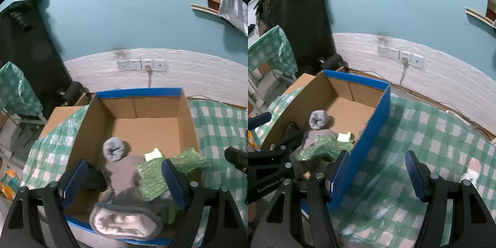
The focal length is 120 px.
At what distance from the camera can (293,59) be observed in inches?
21.58

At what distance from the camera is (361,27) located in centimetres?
62.9

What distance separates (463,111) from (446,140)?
61.3cm

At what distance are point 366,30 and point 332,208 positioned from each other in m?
0.945

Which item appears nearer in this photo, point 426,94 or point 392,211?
point 392,211

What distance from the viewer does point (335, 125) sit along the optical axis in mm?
339

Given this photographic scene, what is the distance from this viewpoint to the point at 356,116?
0.347 m

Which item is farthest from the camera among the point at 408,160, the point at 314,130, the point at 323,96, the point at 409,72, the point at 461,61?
the point at 409,72

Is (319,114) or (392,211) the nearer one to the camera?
(392,211)

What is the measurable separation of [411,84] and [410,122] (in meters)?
0.615

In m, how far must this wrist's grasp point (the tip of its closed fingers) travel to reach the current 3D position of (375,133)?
0.146

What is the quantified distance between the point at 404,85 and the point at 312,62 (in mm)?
812

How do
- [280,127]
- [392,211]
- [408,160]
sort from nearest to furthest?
1. [408,160]
2. [392,211]
3. [280,127]

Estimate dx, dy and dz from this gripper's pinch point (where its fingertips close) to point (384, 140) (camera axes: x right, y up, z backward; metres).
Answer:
(0.025, -0.005, -0.165)

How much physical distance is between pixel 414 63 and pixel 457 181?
0.701 m

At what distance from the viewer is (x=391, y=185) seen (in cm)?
23.0

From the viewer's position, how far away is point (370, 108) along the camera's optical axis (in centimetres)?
35.5

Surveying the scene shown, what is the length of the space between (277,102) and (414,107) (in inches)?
22.17

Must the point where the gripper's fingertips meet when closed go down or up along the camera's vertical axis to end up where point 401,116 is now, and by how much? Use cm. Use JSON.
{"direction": "up", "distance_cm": 5.7}

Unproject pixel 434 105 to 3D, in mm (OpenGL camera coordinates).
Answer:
(465, 136, -780)

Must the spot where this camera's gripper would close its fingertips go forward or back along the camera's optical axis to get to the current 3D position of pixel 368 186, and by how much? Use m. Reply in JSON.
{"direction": "forward", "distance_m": 0.101}

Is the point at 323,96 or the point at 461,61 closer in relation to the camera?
the point at 323,96

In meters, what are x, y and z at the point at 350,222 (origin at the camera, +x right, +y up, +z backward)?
(-0.050, -0.213, -0.186)

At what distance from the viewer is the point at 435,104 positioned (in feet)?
2.561

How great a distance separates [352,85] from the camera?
31.6cm

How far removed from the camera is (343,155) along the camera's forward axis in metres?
0.102

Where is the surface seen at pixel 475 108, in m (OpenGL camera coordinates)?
(0.710, 0.108, -0.567)
